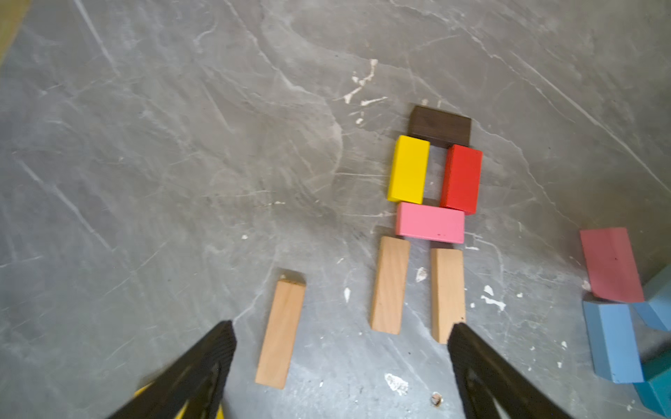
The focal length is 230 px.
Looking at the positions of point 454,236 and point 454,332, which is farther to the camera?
point 454,236

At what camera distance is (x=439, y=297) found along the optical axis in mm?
206

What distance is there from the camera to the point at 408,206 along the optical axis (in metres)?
0.218

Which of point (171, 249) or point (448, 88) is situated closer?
point (171, 249)

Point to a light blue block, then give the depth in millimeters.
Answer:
(613, 341), 206 millimeters

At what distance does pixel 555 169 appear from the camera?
0.819ft

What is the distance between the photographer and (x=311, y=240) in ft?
0.726

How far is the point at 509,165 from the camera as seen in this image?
9.76 inches

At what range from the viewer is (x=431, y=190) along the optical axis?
0.781 ft

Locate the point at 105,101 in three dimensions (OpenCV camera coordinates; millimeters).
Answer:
(-232, -95, 233)

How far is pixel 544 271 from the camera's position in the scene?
22.9 cm

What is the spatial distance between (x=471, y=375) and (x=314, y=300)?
0.490 ft

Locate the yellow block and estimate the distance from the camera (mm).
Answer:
[408,169], 225 mm

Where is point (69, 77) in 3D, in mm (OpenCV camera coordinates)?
(-270, -118, 235)

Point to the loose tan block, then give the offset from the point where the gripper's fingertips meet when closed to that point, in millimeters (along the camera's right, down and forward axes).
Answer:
(281, 331), offset (-46, 49, 98)

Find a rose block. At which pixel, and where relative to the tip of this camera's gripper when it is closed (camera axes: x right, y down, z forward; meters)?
[612,264], offset (0.247, 0.002, 0.115)

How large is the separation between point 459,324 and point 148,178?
27.0 centimetres

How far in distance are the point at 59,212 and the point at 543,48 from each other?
533 mm

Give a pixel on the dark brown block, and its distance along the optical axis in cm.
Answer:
(439, 126), 23.6 cm

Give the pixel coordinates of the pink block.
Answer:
[430,222]

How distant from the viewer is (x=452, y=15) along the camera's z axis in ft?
0.913

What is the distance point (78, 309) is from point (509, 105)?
45.7cm

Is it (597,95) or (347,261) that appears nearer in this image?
(347,261)
